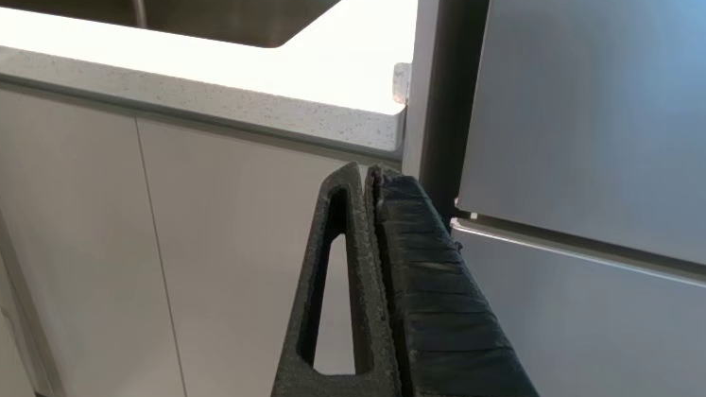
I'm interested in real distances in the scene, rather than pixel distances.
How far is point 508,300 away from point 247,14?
784mm

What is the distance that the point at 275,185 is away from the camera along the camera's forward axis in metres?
0.67

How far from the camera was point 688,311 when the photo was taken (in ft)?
1.58

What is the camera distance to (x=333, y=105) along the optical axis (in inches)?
23.18

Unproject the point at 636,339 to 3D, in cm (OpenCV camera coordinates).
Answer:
(23.2, 11.6, 51.0)

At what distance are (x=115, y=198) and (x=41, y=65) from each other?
183mm

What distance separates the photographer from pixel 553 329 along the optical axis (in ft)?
1.76

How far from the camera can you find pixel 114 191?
0.76 m

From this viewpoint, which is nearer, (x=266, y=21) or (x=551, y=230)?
(x=551, y=230)

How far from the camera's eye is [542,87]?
45.4cm

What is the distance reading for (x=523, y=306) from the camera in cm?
53.8

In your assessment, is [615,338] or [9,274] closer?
[615,338]

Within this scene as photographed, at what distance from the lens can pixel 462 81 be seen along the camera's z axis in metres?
0.57

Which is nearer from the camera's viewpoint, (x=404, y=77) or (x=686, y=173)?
(x=686, y=173)

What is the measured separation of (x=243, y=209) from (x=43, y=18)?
0.36 metres

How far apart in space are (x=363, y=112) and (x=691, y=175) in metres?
0.28

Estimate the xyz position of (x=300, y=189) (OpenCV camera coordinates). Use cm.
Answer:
(-5.8, -0.9, 66.0)

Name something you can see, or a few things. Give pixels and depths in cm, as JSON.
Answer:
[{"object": "grey fridge", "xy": [677, 148], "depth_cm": 43.6}]
